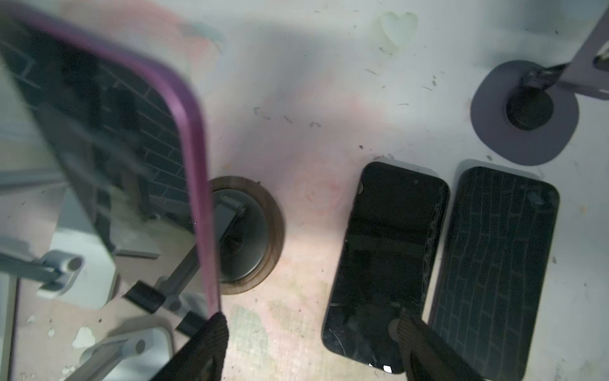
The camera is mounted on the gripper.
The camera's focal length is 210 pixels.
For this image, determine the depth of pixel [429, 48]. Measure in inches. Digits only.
7.6
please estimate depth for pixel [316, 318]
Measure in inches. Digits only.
7.0
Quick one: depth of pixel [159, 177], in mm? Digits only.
68
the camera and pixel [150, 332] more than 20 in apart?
no
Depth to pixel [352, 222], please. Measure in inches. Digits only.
7.0
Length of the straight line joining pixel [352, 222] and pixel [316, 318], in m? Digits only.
0.081
